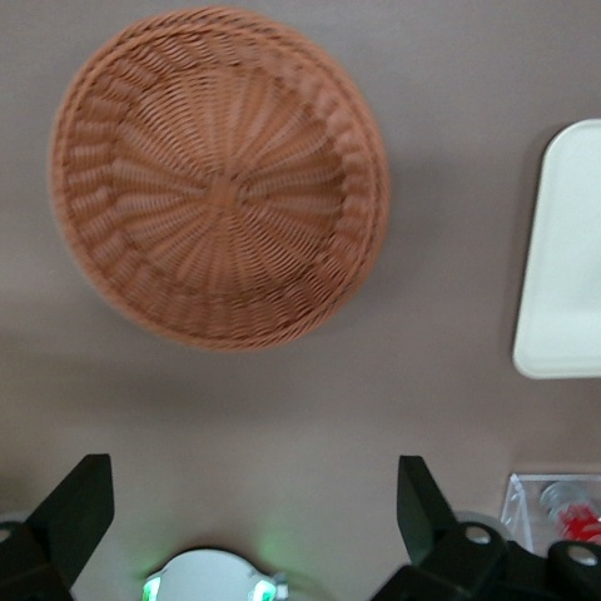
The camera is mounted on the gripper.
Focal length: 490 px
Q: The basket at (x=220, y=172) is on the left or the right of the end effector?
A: left
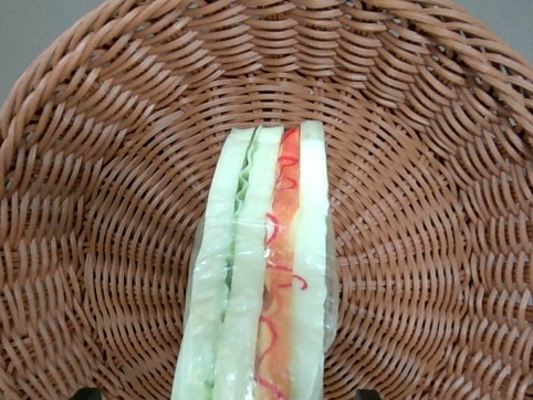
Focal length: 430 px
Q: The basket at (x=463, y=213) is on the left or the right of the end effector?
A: right
